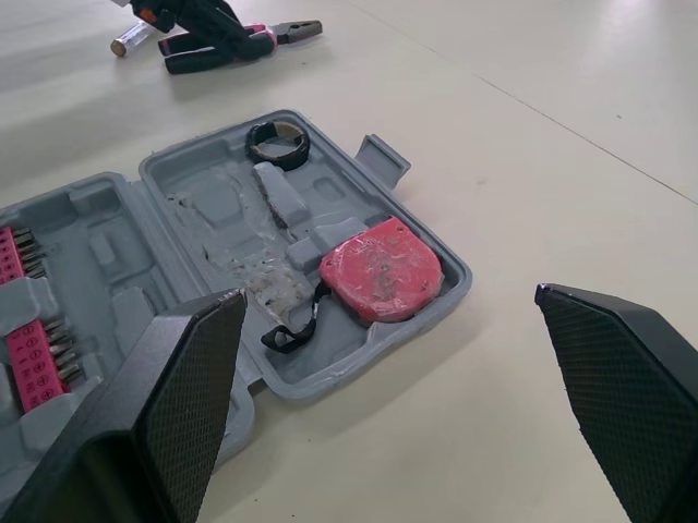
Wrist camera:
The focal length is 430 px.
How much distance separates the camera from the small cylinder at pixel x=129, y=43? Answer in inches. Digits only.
16.0

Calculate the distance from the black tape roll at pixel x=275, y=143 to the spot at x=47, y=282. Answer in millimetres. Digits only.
168

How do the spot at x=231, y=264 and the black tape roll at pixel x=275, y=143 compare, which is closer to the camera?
spot at x=231, y=264

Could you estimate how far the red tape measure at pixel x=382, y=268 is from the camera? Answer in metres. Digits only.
0.226

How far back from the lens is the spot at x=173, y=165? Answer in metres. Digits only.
0.292

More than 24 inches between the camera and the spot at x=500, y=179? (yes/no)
No.

